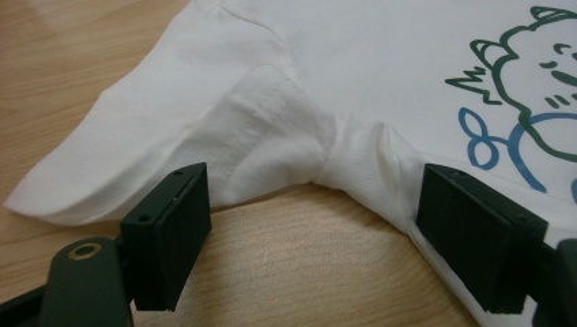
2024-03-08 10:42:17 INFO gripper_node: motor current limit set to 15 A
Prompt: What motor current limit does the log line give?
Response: The log line gives a motor current limit of 15 A.

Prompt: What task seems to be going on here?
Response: The gripper seems to be handling a white shirt on a table, perhaps to fold or straighten it.

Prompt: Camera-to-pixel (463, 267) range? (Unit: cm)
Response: That's 7.4 cm.

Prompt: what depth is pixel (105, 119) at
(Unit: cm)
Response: The depth is 11.2 cm.

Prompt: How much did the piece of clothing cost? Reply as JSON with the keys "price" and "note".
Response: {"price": null, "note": "The photo doesn't show what it cost."}

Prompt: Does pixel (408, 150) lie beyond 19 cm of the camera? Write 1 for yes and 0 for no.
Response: 0

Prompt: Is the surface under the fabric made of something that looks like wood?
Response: Yes, it has wood grain.

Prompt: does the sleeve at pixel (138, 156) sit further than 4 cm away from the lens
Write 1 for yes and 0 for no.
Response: 1

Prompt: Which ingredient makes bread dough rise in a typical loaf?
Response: Yeast.

